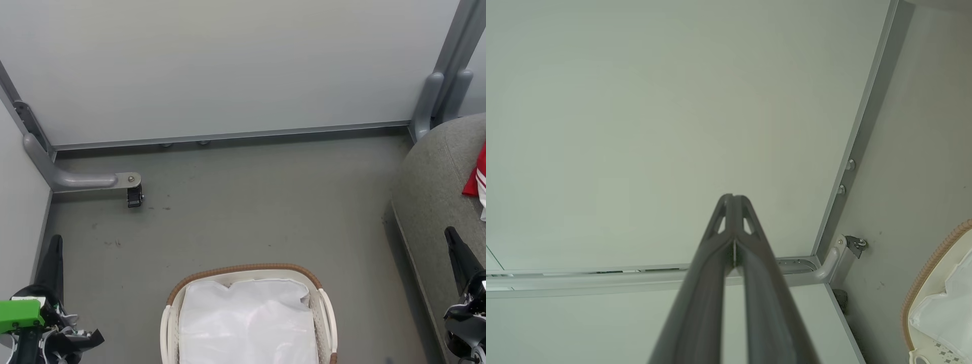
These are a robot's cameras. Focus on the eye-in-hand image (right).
From the camera's viewpoint, the farther of pixel (812, 54) and the basket near (943, 248) is pixel (812, 54).
Of pixel (957, 106) and pixel (740, 320), the camera is closer to pixel (957, 106).
The camera's distance to pixel (789, 121) comes out to 66.5 cm.
Looking through the camera, pixel (871, 55) is about 59.1 cm away.
Between pixel (832, 284) and pixel (799, 291), the greater distance from the camera belongs to pixel (832, 284).
The real-world distance between the basket near (943, 248) and pixel (832, 284) is approximately 66.9 cm.
